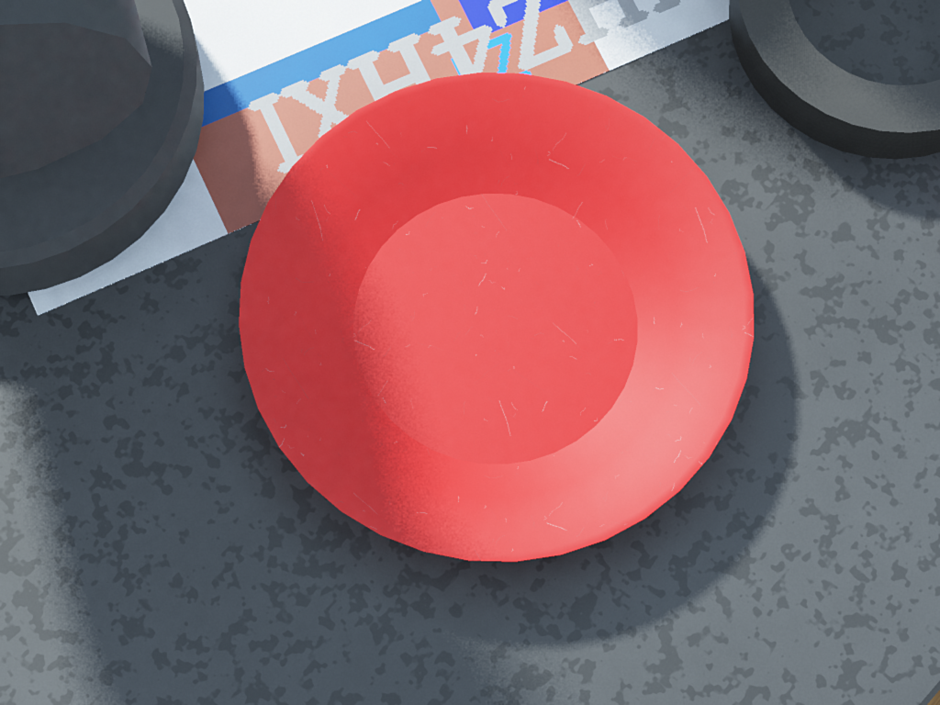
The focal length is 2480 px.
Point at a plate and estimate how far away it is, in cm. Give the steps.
Location: (496, 317)
Edges: (240, 311), (753, 322)
Size in the image = sqrt((753 - 240)**2 + (322 - 311)**2) = 513 px
True size ~ 16.9 cm
Distance = focal length * true size / size in the image = 2480 * 16.9 / 513 = 81.7 cm
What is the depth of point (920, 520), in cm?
82.0
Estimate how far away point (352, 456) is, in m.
0.81
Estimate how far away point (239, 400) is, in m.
0.83
